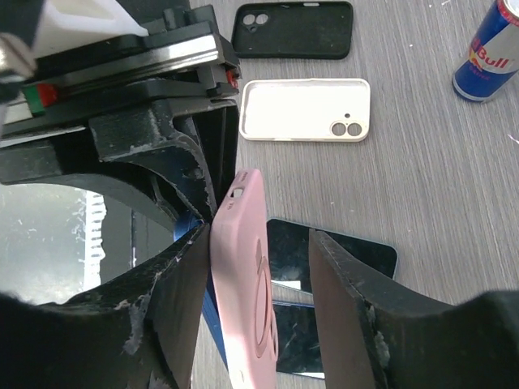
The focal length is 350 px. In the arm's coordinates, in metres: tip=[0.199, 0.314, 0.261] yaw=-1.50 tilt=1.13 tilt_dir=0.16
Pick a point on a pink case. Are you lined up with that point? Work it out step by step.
Pink case: at (241, 271)
Going straight down, the gripper lands at: (305, 264)
Gap right in the image: about -0.008 m
Gap up in the image: about -0.014 m
Image right, in the arm's axes = (cos(yaw), sin(yaw)) = (cos(-1.50), sin(-1.50)) = (0.071, -0.997)
Image up, in the arm's axes = (-sin(yaw), cos(yaw)) = (0.997, 0.071)
Move = gap right * image right + gap up * image up = -0.008 * (0.071, -0.997) + (-0.014) * (0.997, 0.071) = (-0.015, 0.007) m
Target = tip + move = (0.199, 0.314) + (-0.015, 0.007) = (0.184, 0.321) m
Length of the move = sqrt((-0.015)^2 + 0.007^2) = 0.017 m
Lined up (within 0.02 m)? 0.017 < 0.02, so yes
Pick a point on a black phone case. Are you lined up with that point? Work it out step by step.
Black phone case: at (305, 32)
Going straight down, the gripper lands at: (305, 264)
Gap right in the image: about 0.009 m
Gap up in the image: about 0.285 m
Image right, in the arm's axes = (cos(yaw), sin(yaw)) = (cos(-1.50), sin(-1.50)) = (0.071, -0.997)
Image up, in the arm's axes = (-sin(yaw), cos(yaw)) = (0.997, 0.071)
Move = gap right * image right + gap up * image up = 0.009 * (0.071, -0.997) + 0.285 * (0.997, 0.071) = (0.285, 0.011) m
Target = tip + move = (0.199, 0.314) + (0.285, 0.011) = (0.484, 0.325) m
Length of the move = sqrt(0.285^2 + 0.011^2) = 0.285 m
Lined up (within 0.02 m)? 0.285 >= 0.02, so no
